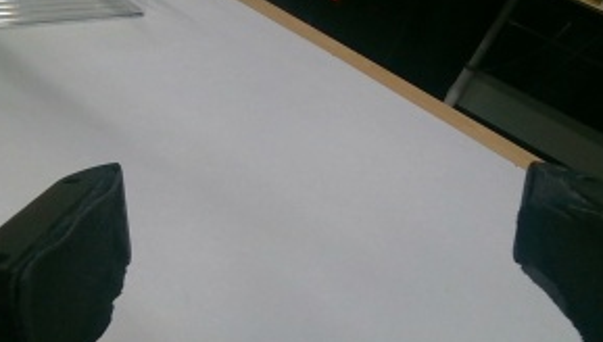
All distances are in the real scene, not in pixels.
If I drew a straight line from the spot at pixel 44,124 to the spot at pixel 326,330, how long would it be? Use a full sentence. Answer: The straight-line distance between the spot at pixel 44,124 and the spot at pixel 326,330 is 18.0 centimeters.
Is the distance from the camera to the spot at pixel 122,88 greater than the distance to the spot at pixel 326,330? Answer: yes
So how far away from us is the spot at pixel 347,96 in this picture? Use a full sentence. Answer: From the viewpoint of this photo, the spot at pixel 347,96 is 39.3 centimeters away.
